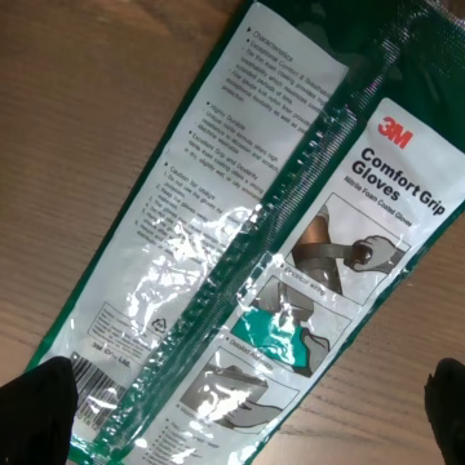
### How far in front of the end effector tip, along its axis, is the package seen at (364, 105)?
11.4 centimetres

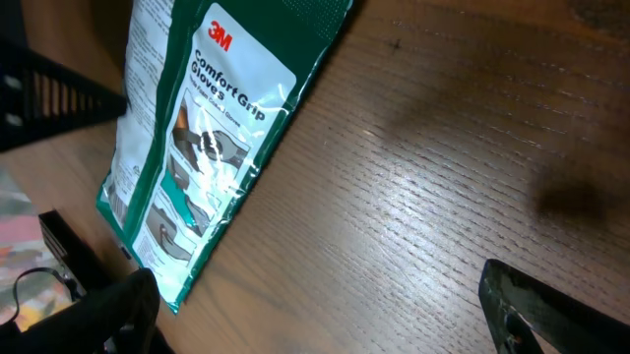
### How far in front of the end effector tip, along its axis, is the package seen at (226, 54)?
9.8 centimetres

